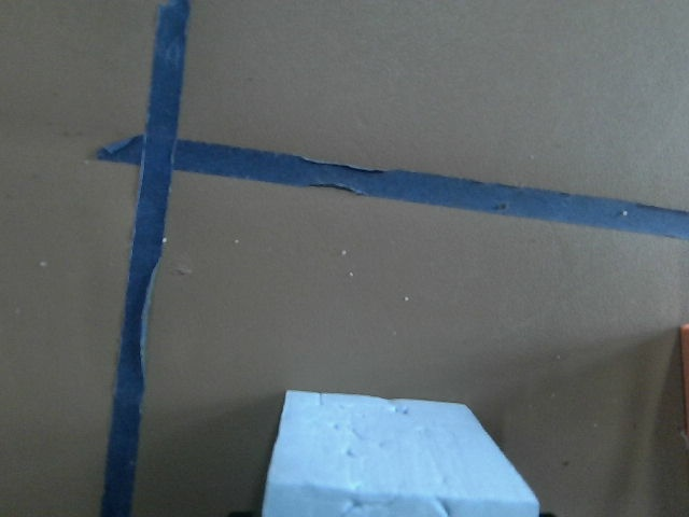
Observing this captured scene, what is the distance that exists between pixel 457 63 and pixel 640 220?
8.0 cm

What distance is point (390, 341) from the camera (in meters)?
0.165

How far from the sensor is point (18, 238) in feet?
0.511

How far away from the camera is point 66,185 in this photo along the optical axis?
15.5 centimetres

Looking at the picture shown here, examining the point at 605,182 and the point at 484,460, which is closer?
the point at 484,460

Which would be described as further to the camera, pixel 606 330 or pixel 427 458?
pixel 606 330

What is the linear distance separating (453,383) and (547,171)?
7.7cm

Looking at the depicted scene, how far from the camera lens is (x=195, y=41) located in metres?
0.154

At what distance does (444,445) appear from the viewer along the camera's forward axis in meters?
0.135

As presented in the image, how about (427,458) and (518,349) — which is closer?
(427,458)

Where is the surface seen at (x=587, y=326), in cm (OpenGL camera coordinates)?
(8.1, -2.4, -16.8)

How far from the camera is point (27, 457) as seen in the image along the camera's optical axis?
0.528 feet

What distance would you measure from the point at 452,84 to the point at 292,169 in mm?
58

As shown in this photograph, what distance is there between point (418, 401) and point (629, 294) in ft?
0.262

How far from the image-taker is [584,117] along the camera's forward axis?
16.3 centimetres

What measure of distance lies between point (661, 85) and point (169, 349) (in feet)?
0.599

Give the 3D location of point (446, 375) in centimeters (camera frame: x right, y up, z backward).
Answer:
(3.4, -4.0, -16.7)

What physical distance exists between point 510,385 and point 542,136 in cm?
8.3

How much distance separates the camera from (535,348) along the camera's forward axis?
16.8cm

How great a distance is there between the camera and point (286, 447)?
4.87 inches

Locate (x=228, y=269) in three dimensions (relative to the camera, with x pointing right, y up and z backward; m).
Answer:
(-0.038, -0.004, -0.160)
